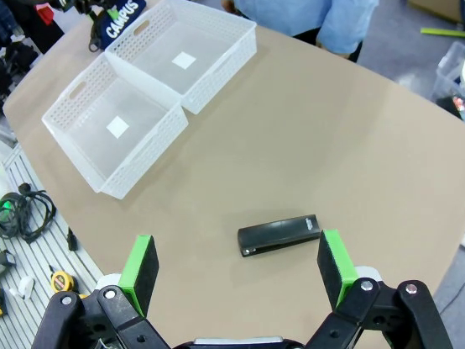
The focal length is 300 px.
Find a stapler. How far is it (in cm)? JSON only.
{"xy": [279, 234], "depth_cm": 40.3}
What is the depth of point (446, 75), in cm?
146.2
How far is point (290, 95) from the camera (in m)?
0.55
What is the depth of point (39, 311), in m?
0.60
